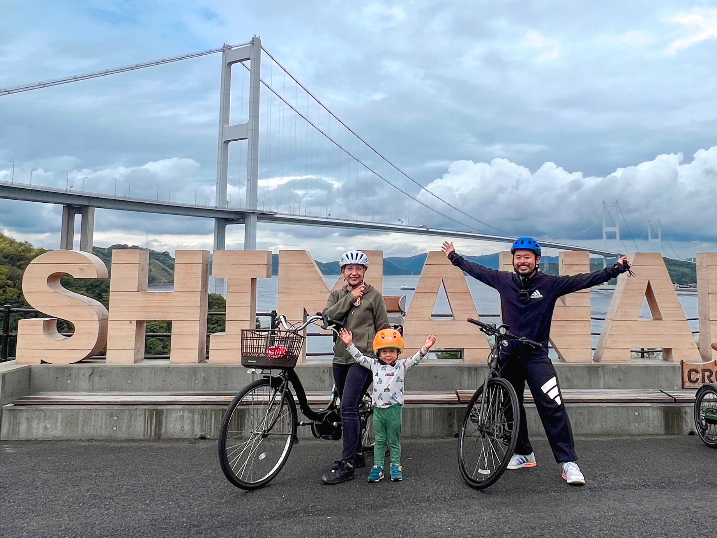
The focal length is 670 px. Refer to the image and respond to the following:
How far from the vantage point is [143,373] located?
724 cm

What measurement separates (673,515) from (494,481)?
108cm

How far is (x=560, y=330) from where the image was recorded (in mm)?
6958

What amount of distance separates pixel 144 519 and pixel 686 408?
4.49 m

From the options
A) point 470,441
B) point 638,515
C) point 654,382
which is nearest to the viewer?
point 638,515

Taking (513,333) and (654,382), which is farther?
(654,382)

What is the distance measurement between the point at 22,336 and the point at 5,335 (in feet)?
4.76

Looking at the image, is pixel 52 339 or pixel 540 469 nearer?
pixel 540 469

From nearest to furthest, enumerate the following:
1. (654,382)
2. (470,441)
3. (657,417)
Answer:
(470,441) < (657,417) < (654,382)

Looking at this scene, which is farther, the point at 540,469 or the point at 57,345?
the point at 57,345

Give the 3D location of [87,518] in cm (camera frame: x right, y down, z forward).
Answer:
(-156, 144, 424)

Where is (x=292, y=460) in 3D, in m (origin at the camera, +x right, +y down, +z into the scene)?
(-0.49, 1.46, 5.37)

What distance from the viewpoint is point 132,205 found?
42740 mm

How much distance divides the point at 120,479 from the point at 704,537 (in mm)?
3797

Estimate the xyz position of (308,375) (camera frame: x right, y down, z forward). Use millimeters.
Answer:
(-494, 1100, 7206)

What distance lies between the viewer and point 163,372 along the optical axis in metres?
7.22

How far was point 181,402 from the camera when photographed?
625 centimetres

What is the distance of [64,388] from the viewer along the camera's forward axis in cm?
717

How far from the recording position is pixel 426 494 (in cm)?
442

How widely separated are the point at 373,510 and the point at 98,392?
12.8 ft

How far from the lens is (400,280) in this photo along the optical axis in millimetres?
15288

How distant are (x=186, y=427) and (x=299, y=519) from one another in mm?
2364

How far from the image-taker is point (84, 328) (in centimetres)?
721
